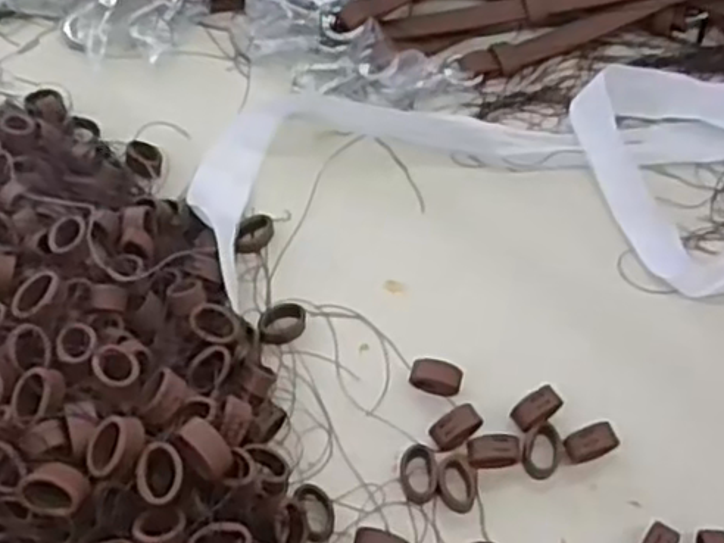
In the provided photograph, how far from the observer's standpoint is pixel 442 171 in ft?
1.408

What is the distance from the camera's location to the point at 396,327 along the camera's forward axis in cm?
38.6

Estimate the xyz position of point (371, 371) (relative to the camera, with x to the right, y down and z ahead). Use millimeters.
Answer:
(4, 42, 376)

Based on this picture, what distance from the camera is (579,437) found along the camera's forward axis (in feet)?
1.141

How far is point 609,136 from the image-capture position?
419 millimetres

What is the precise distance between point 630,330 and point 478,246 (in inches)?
3.00

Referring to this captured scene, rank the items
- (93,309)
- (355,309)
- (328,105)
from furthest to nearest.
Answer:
(328,105) > (355,309) > (93,309)

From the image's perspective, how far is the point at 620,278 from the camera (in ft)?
1.293

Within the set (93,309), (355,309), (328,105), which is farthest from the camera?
(328,105)

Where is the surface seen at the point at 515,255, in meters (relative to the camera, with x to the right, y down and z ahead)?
(0.070, -0.008, 0.403)

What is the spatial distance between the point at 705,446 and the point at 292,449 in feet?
0.546

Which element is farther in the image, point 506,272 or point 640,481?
point 506,272

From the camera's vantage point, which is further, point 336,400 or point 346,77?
point 346,77

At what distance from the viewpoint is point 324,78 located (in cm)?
44.7

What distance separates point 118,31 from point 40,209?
0.443ft

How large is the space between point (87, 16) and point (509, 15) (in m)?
0.224

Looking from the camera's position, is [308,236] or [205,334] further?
[308,236]

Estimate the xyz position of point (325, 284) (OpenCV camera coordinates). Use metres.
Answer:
(-0.016, 0.006, 0.399)

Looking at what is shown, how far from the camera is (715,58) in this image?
45.9cm

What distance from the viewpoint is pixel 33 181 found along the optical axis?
1.246ft

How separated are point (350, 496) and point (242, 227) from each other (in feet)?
0.436

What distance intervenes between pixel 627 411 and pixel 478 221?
10.9 centimetres

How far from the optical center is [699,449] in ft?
1.169
